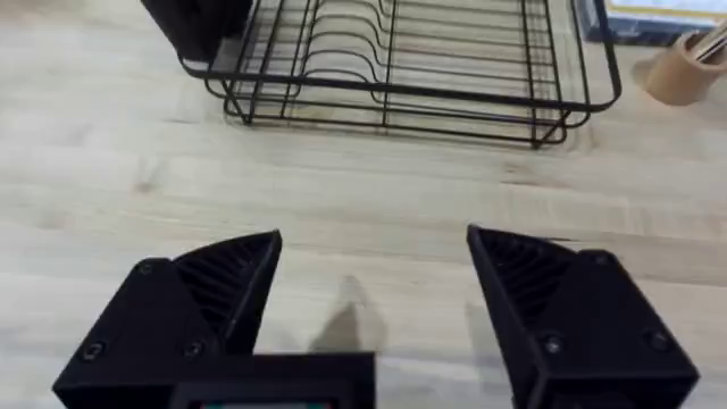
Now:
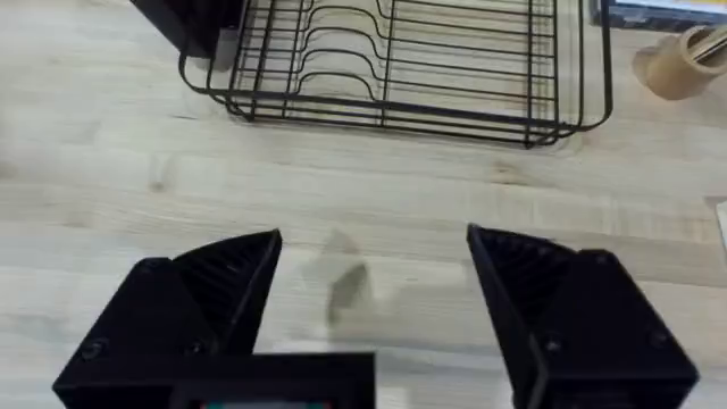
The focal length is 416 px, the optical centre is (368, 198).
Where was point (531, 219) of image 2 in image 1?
[545, 219]
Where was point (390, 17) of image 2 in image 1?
[390, 30]
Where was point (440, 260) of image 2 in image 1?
[450, 262]
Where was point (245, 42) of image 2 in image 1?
[248, 51]
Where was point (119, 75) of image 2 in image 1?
[117, 83]
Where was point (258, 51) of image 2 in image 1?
[261, 58]
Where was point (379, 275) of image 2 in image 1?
[383, 278]
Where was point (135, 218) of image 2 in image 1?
[117, 219]
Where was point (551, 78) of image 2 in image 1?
[552, 86]
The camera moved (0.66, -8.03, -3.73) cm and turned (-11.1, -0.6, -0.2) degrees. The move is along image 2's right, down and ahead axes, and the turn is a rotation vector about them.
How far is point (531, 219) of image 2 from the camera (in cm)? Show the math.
Same point in image 1: (545, 219)
Lens distortion: small
With the camera's turn undone = (545, 219) rotated by (11.1, 0.6, 0.2) degrees = (552, 139)
Shift in y = 139 - 219 = -80 px
Pixels from centre = 139 - 198 = -59 px
Depth = (focal length · move down - pixels from centre · move ahead) / shift = (416 · (-8.03) - (-59) · (-3.73)) / (-80) = (-3340.48 - 220.07) / (-80) = -3560.55 / (-80) = 44.5 cm
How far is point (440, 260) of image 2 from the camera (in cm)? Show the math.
Same point in image 1: (450, 262)
Lens distortion: small
With the camera's turn undone = (450, 262) rotated by (11.1, 0.6, 0.2) degrees = (454, 181)
Shift in y = 181 - 260 = -79 px
Pixels from centre = 181 - 198 = -17 px
Depth = (focal length · move down - pixels from centre · move ahead) / shift = (416 · (-8.03) - (-17) · (-3.73)) / (-79) = (-3340.48 - 63.41) / (-79) = -3403.89 / (-79) = 43.1 cm
